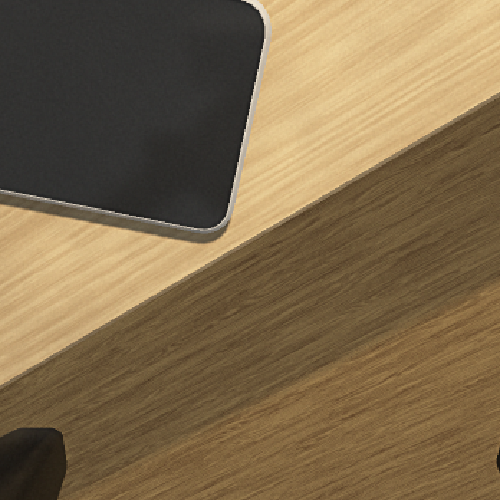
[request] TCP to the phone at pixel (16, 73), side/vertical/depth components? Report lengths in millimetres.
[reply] left 74 / up 59 / forward 106
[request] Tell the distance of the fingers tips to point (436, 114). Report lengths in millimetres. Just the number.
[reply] 136
